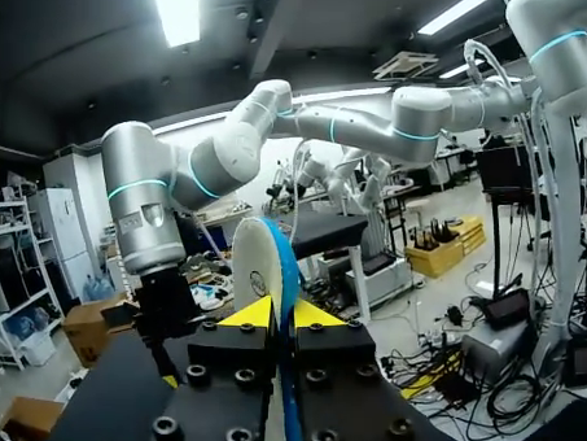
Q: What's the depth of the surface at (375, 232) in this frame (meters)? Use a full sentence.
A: The camera is separated from the surface at (375, 232) by 2.10 m.
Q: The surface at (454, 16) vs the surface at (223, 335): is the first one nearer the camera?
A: no
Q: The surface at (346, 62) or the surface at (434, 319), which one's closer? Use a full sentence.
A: From the camera's viewpoint, the closer of the surface at (434, 319) and the surface at (346, 62) is the surface at (434, 319).
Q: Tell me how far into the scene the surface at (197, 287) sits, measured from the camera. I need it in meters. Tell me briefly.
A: The depth of the surface at (197, 287) is 1.56 m.
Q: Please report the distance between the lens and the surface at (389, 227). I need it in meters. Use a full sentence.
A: Measured from the camera, the surface at (389, 227) is 2.29 m away.
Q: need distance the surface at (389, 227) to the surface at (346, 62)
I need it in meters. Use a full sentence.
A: The vector from the surface at (389, 227) to the surface at (346, 62) has a length of 4.03 m.
